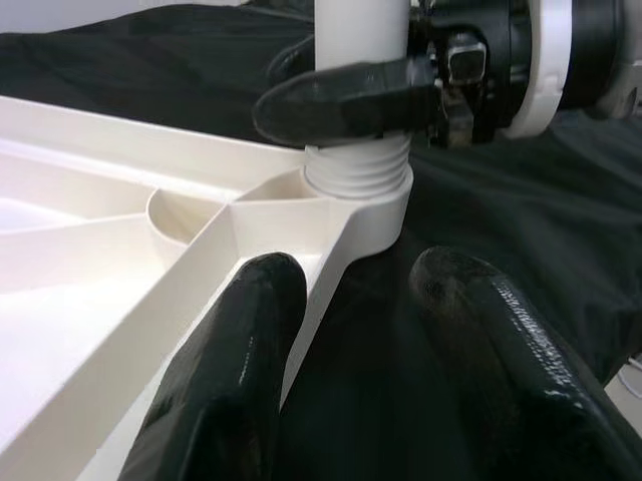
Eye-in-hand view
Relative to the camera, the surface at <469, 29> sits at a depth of 13.5 cm.
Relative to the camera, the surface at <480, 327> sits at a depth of 6.6 cm.
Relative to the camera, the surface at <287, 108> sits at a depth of 14.8 cm.
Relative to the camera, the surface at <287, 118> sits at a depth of 15.1 cm.
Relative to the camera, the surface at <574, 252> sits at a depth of 21.1 cm.
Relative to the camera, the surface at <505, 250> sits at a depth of 21.0 cm.
